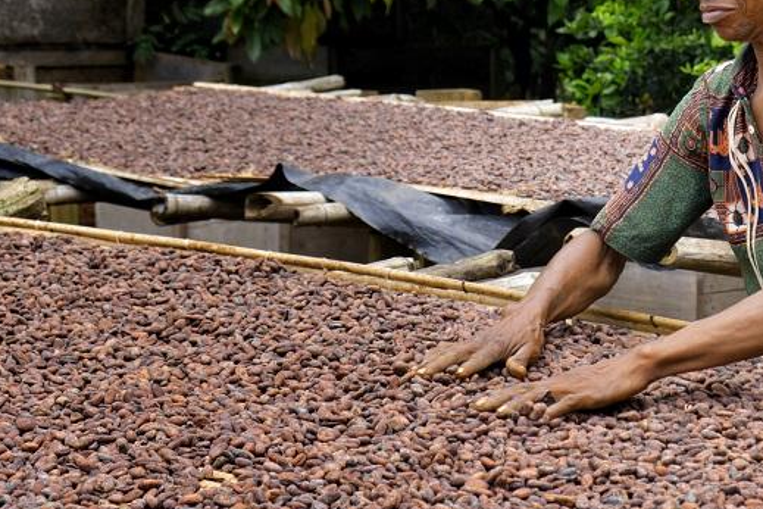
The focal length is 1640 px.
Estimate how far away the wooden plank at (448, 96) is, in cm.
688.3
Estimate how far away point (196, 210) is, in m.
4.246
